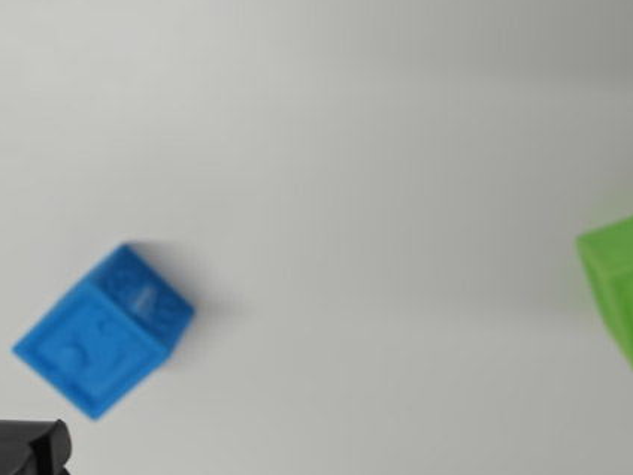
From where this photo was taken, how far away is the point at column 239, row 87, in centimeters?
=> 37.9 centimeters
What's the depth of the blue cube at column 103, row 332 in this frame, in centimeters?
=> 37.4 centimeters
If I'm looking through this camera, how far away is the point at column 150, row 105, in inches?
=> 15.2 inches
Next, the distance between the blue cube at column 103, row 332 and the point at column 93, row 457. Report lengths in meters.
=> 0.119 meters
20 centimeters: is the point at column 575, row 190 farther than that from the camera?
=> yes
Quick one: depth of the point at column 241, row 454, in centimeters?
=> 44.6 centimeters
